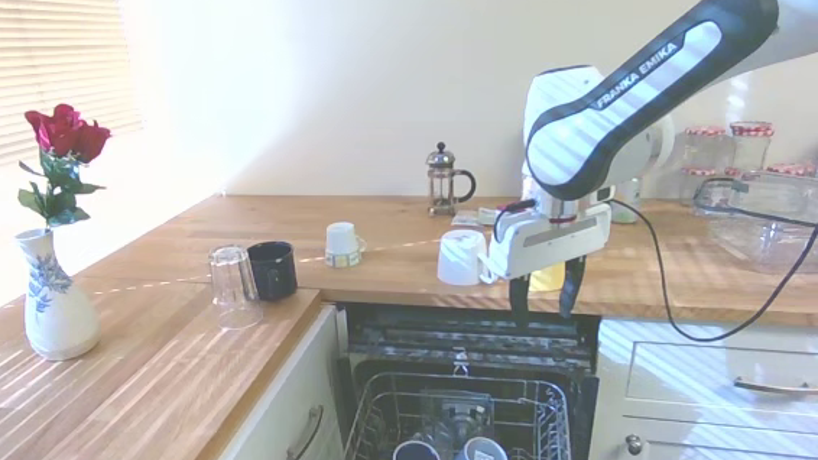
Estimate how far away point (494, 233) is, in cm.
72.9
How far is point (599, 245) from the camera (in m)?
0.811
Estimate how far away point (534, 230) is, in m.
0.740
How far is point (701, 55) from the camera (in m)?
0.479
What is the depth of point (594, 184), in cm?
58.9
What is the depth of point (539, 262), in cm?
76.3
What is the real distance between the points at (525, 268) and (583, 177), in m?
0.195
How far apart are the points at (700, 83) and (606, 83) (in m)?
0.081
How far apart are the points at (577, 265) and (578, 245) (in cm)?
3.7
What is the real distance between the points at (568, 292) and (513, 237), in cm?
17.1
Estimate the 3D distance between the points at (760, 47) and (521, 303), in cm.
40.8
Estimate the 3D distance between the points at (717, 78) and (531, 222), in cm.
27.8
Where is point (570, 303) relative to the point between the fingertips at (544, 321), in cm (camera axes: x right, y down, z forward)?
3.8, -2.7, 0.1
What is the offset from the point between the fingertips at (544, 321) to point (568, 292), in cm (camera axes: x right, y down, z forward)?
3.5, -4.2, -0.1
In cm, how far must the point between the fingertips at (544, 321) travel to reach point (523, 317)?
5.9
